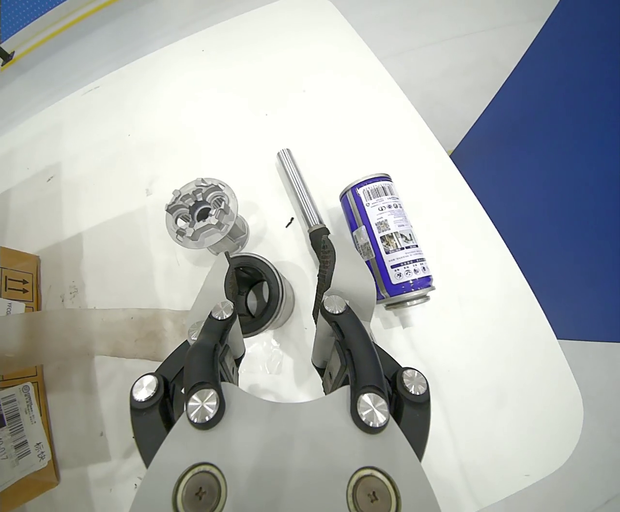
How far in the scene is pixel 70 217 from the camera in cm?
25.9

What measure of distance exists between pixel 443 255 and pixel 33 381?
390mm

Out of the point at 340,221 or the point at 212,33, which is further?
the point at 212,33

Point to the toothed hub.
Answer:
(201, 218)

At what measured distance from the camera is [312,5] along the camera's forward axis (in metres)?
0.290

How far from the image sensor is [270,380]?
7.46 inches

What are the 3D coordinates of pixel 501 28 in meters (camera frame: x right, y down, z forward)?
(1.087, -1.194, 1.032)

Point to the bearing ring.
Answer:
(271, 301)

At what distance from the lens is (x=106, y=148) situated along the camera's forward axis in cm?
27.7

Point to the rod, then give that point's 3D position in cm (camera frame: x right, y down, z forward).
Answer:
(296, 186), at (0.0, -6.2, 21.1)

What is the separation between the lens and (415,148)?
219 millimetres

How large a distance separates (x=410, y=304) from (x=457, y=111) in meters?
1.209

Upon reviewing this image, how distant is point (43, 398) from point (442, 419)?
35.1 cm

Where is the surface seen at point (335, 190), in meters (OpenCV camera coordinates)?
(0.037, -0.061, 0.220)

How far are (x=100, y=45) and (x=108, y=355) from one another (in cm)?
225.5

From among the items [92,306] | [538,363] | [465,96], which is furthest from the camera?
[465,96]

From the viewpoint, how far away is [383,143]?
0.737 ft

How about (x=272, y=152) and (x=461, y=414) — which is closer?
(x=461, y=414)

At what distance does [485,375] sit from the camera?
0.168 metres

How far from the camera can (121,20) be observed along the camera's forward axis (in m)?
1.473
